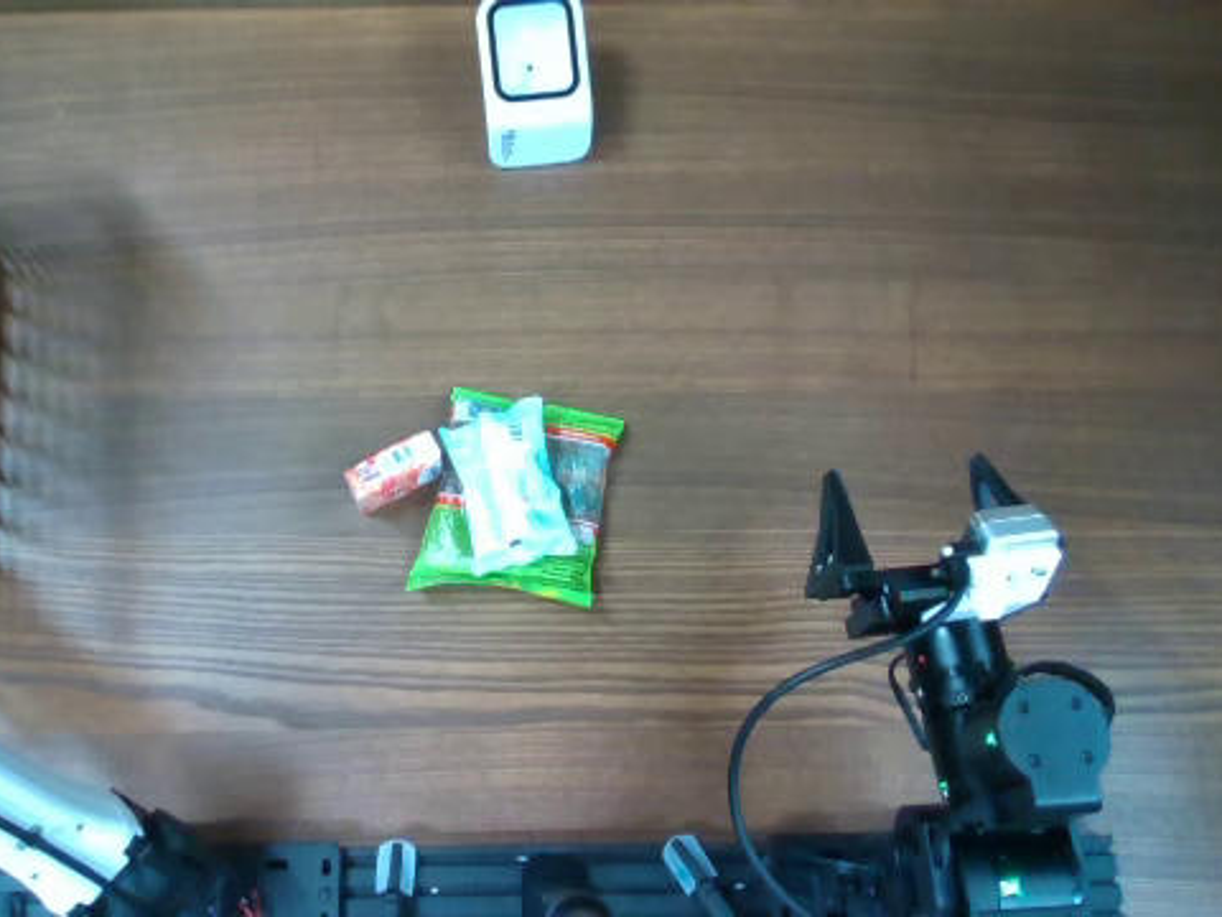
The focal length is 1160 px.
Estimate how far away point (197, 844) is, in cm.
71.6
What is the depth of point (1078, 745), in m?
0.584
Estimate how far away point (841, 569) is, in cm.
68.3
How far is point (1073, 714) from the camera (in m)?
0.590
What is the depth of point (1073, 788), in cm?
57.7
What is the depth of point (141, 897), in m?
0.682
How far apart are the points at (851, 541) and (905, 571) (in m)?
0.035
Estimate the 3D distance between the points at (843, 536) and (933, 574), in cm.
5.5
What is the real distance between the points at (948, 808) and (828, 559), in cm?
16.6
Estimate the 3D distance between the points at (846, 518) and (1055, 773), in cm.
18.7
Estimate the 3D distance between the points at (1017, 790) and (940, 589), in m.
0.125
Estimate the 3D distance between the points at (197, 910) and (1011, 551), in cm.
55.8
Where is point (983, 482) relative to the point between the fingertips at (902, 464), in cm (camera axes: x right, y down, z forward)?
5.3, 1.1, 0.2
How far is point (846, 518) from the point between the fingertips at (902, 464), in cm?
6.9
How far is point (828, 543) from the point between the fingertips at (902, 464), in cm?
7.1
